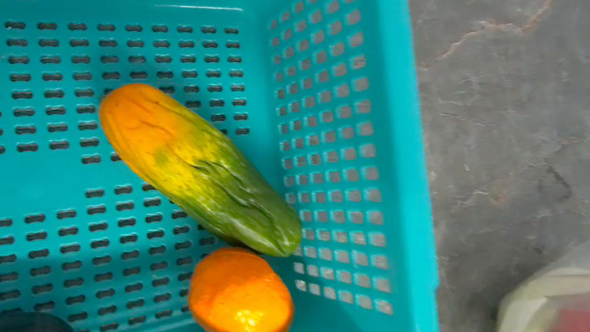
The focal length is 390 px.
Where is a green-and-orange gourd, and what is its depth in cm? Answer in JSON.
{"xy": [197, 168], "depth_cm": 20.2}
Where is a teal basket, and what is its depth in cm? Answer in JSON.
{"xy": [413, 187], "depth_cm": 18.3}
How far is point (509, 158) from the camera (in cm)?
35.7
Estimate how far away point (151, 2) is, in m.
0.240
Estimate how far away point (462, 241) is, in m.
0.332
